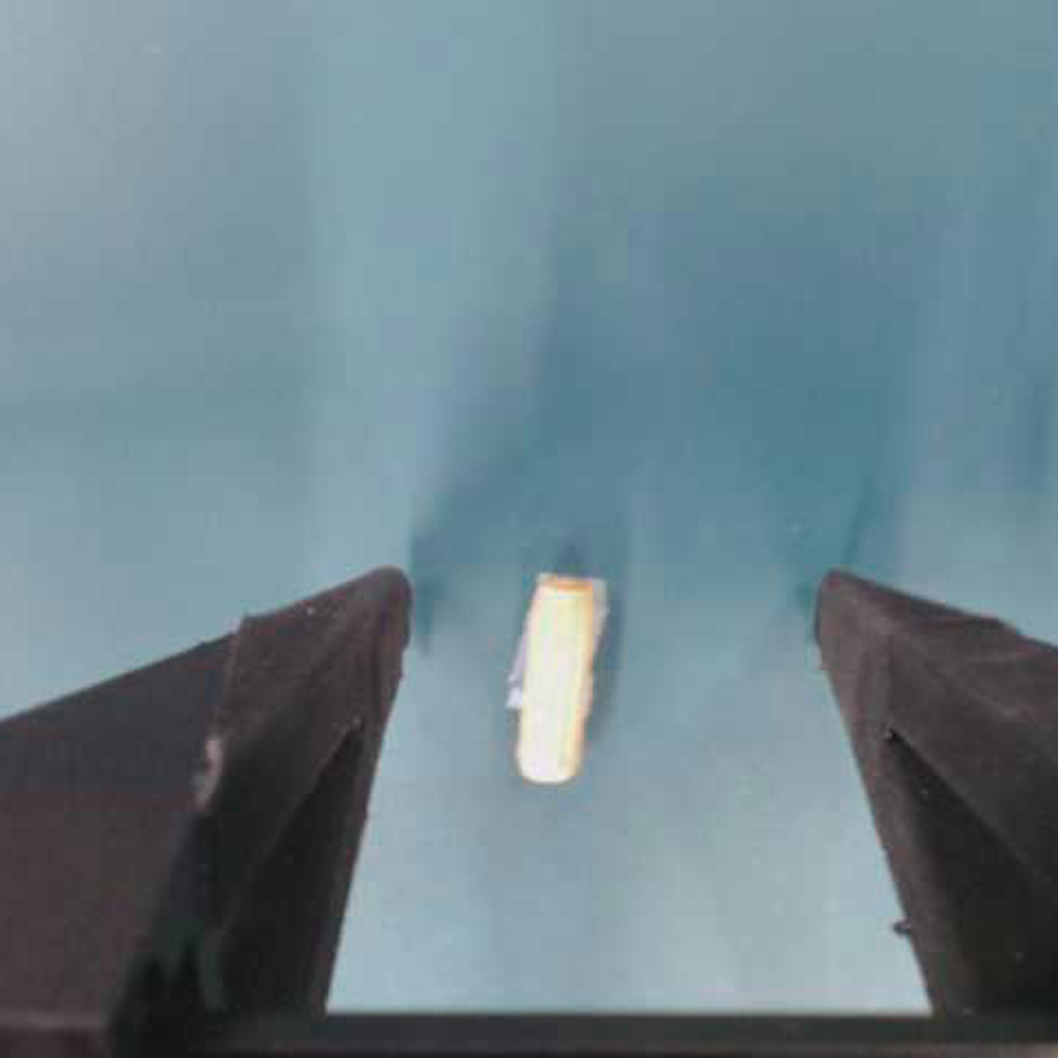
<question>Give me the depth of the rod at (554, 677). (in mm)</question>
<answer>160 millimetres.</answer>
